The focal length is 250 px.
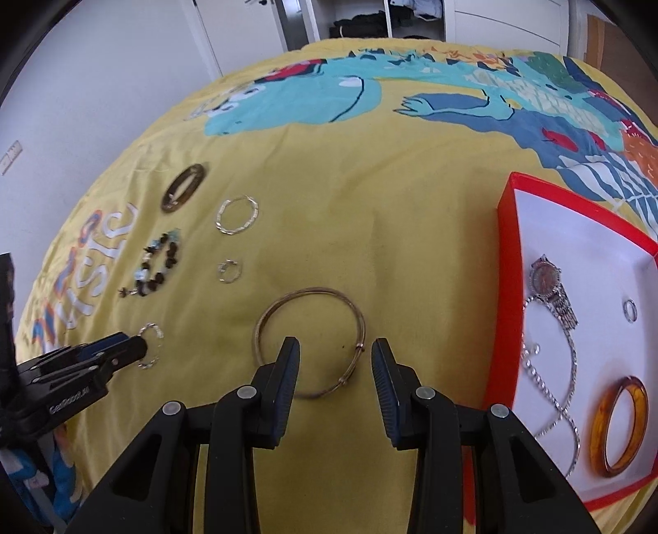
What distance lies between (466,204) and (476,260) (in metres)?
0.05

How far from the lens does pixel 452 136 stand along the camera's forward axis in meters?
0.21

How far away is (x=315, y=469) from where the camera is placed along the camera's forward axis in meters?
0.10

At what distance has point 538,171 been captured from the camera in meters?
0.17

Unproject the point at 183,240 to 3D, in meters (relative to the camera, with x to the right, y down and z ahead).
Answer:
(-0.144, -0.038, 0.209)

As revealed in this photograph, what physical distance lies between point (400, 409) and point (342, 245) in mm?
118

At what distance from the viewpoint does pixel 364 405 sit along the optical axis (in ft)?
0.40

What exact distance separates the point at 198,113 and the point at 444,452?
68.7cm

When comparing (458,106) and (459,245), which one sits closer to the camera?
(459,245)

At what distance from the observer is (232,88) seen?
52.0 centimetres

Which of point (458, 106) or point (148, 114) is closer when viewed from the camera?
point (458, 106)

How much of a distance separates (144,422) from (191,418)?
0.12 metres

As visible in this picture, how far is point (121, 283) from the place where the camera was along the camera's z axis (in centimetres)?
20.1

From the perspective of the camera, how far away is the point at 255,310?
0.520 feet

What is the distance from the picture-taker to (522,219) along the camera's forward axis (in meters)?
0.15

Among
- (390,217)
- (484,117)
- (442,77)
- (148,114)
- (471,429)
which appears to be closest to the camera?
(471,429)

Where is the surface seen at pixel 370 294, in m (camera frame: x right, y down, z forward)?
(0.021, 0.008, 0.149)

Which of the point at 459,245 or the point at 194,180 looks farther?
the point at 194,180

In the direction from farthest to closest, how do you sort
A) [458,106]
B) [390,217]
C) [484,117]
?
[458,106]
[484,117]
[390,217]

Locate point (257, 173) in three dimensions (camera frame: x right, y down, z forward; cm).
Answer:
(-7.7, -10.7, 22.9)

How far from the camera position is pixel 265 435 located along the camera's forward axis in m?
0.06

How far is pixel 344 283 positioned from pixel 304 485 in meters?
0.12

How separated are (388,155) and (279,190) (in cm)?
10.5
